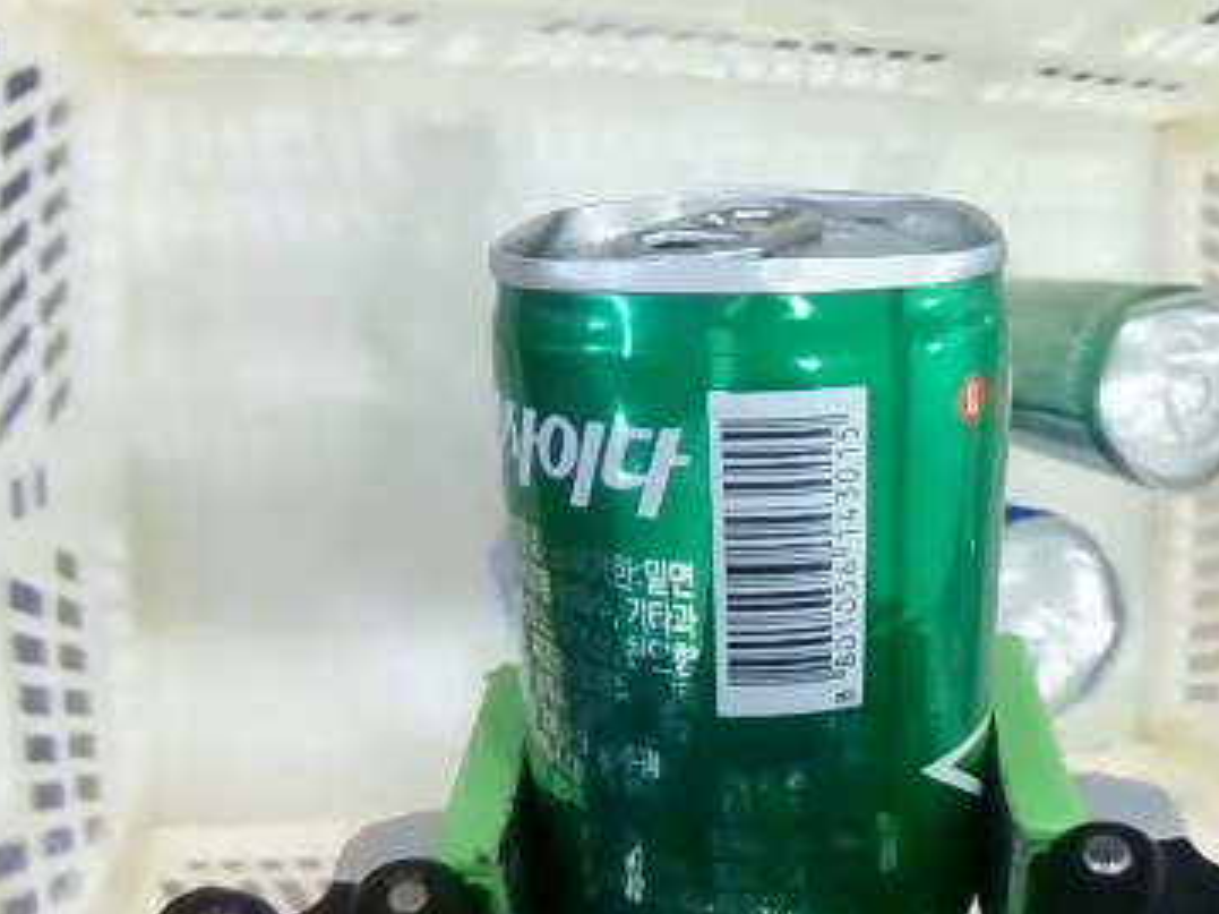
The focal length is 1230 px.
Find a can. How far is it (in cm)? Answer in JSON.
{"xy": [748, 385], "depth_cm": 10.4}
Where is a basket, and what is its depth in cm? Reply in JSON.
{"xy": [191, 45], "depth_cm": 33.4}
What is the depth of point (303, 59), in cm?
35.2
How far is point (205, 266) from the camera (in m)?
0.349
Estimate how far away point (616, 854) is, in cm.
11.6
